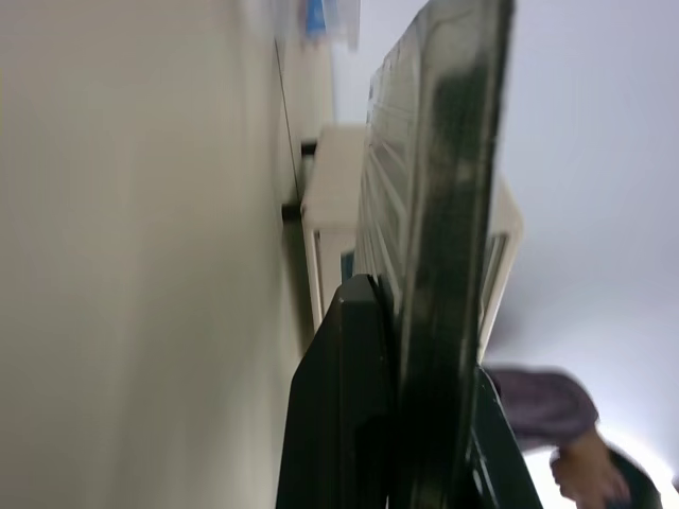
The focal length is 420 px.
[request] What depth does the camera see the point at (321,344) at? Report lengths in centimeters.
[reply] ~6.9 cm
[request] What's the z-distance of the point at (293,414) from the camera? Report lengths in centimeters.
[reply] ~6.1 cm
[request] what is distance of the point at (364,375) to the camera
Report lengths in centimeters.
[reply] ~6.2 cm
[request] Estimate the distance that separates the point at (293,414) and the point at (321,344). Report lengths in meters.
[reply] ~0.012 m
